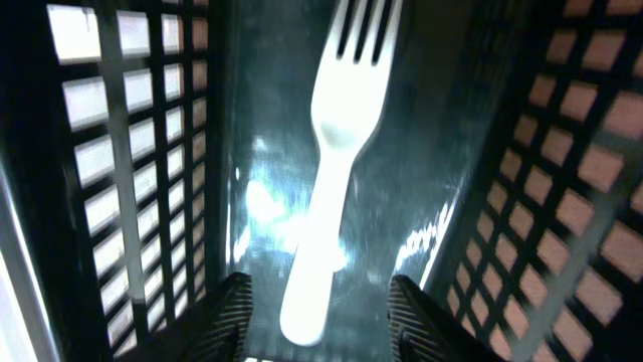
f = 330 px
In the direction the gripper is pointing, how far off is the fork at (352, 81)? 5 centimetres
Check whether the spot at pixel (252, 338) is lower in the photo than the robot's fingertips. yes
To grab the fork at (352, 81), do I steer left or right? right
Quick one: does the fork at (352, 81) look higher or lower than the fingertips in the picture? higher
